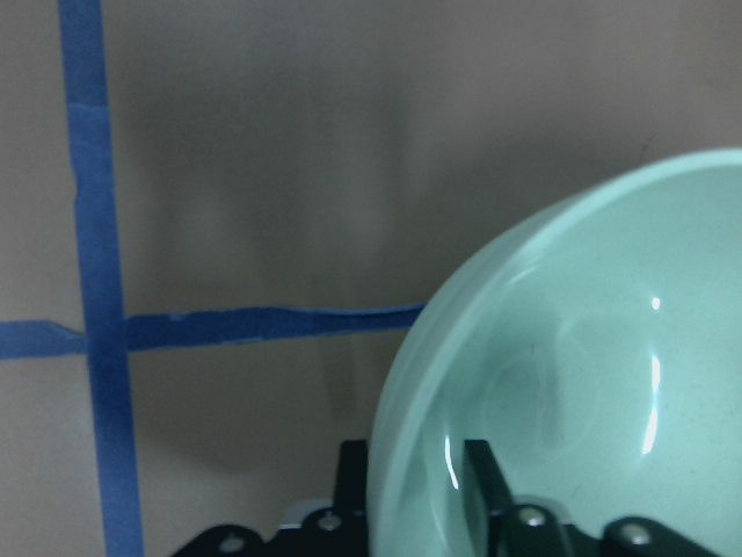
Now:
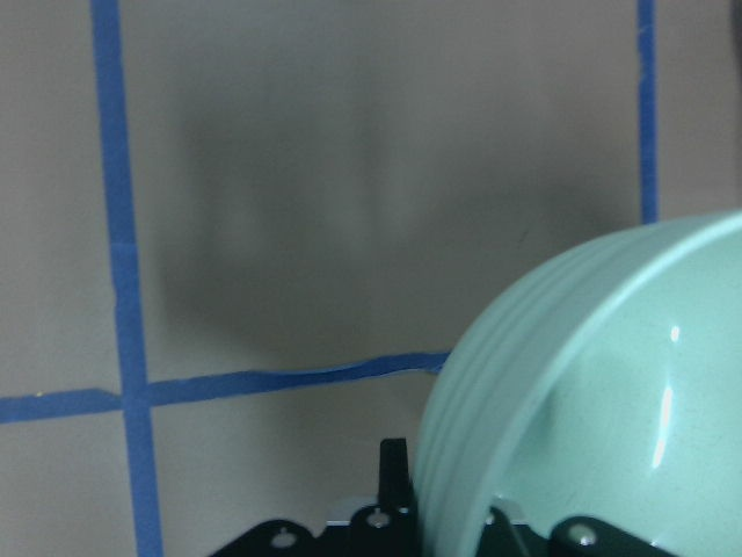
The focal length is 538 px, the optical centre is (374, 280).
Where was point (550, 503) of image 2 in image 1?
out of view
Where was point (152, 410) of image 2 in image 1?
[130, 356]
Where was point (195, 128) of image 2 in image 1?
out of view
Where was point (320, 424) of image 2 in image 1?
[366, 384]
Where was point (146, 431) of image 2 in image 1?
[120, 386]
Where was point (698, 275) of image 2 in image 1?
out of view
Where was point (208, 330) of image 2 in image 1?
[212, 243]
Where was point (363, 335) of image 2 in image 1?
[430, 264]
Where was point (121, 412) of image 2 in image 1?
[83, 357]
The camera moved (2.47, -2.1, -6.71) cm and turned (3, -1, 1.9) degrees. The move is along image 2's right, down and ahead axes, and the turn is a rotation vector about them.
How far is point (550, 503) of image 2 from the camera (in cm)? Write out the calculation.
Same point in image 1: out of view, so can't triangulate
Depth by eye ≈ 17.5 cm
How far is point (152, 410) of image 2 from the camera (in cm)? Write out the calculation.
Same point in image 1: (130, 356)
Lens distortion: small
Without the rotation = (130, 356) rotated by (-3, 1, -1.9) degrees = (142, 392)
Parallax in y = 392 - 410 = -18 px
Pixels from centre = 392 - 280 = 112 px
Depth = (focal length * move down - pixels from centre * move ahead) / parallax = (538 * (-2.1) - 112 * (-6.71)) / (-18) = (-1129.8 - (-751.52)) / (-18) = -378.28 / (-18) = 21.0 cm
